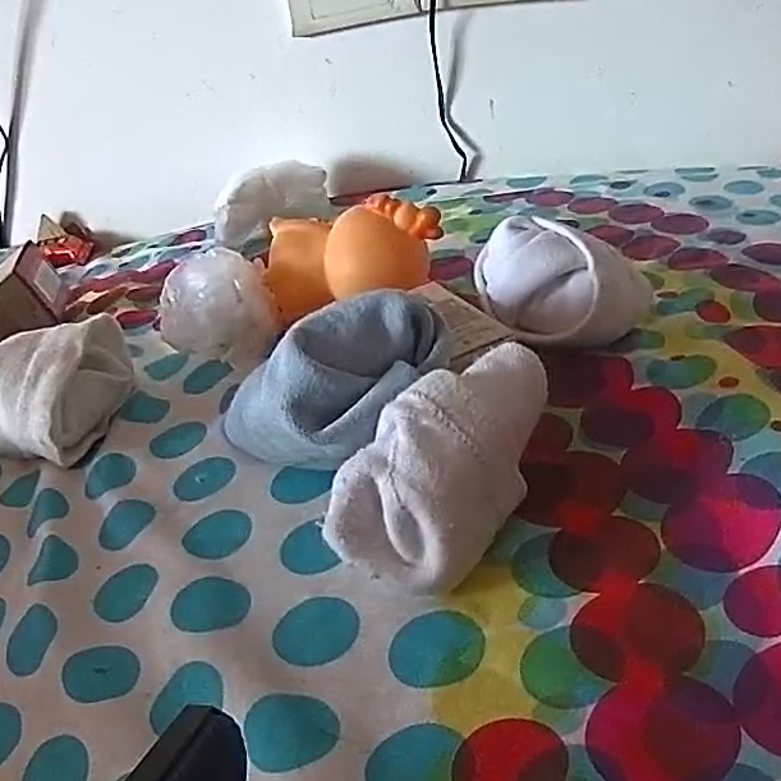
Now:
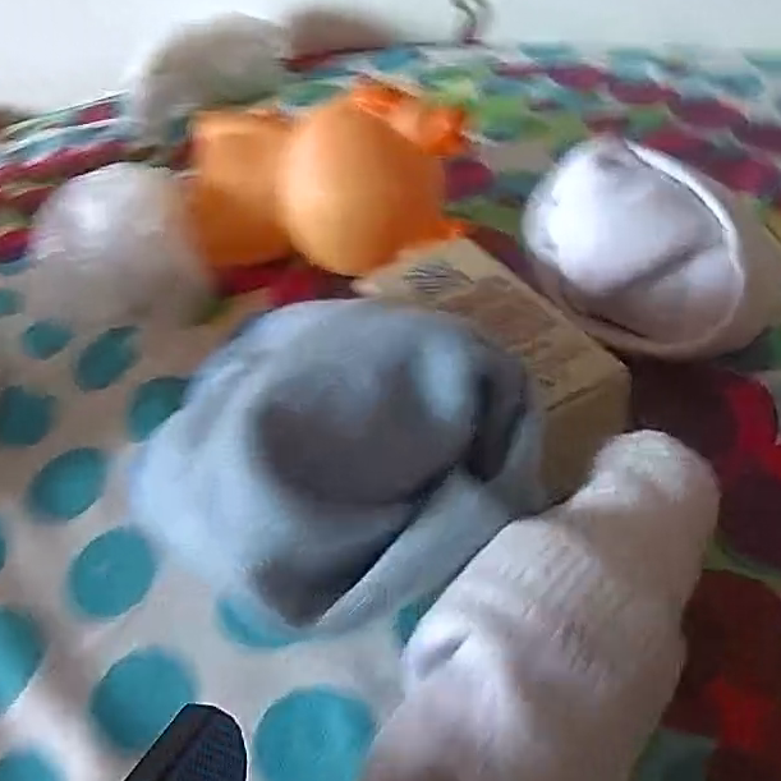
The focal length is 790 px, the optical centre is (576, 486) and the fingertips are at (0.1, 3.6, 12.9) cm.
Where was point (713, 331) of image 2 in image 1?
[583, 322]
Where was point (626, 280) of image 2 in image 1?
[526, 295]
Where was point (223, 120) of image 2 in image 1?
[284, 223]
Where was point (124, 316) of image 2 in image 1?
[218, 350]
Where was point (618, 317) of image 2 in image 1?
[526, 323]
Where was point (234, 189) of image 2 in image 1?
[294, 267]
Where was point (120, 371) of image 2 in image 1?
[214, 382]
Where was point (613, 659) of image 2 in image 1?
[462, 423]
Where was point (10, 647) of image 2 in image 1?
[131, 517]
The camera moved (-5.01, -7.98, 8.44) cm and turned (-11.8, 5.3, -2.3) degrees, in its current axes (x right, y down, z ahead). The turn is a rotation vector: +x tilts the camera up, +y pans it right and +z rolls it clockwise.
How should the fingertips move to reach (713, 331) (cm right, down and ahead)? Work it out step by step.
Same point in image 1: (583, 322)
Lens distortion: small
Corrected for the turn = (583, 322) rotated by (11.8, -5.3, 2.3) degrees = (518, 140)
Parallax in x = 518 - 713 = -195 px
Pixels from centre = 518 - 576 = -58 px
Depth = (focal length * move right - pixels from centre * move ahead) / parallax = (790 * (-5.01) - (-58) * 8.44) / (-195) = (-3957.9 - (-489.52)) / (-195) = -3468.38 / (-195) = 17.8 cm
Right of the camera: about 3.2 cm
Down from the camera: about -3.6 cm
From the fingertips = (right, down, depth) - fingertips = (3.2, -3.6, 17.8) - (0.1, 3.6, 12.9) = (3.1, -7.2, 4.9) cm
Between the fingers? no
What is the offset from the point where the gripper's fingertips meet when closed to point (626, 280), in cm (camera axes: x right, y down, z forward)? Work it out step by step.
Same point in image 1: (526, 295)
Lens distortion: small
Corrected for the turn = (526, 295) rotated by (11.8, -5.3, 2.3) degrees = (457, 104)
Parallax in y = 104 - 280 = -176 px
Pixels from centre = 104 - 486 = -382 px
Depth = (focal length * move down - pixels from centre * move ahead) / parallax = (790 * (-7.98) - (-382) * 8.44) / (-176) = (-6304.2 - (-3224.08)) / (-176) = -3080.12 / (-176) = 17.5 cm
Right of the camera = (x - centre x) * depth / focal length = (626 - 576) * 17.5 / 790 = 1.1 cm
Down from the camera = (y - centre y) * depth / focal length = (280 - 486) * 17.5 / 790 = -4.6 cm
From the fingertips = (right, down, depth) - fingertips = (1.1, -4.6, 17.5) - (0.1, 3.6, 12.9) = (1.0, -8.2, 4.6) cm
Between the fingers? no
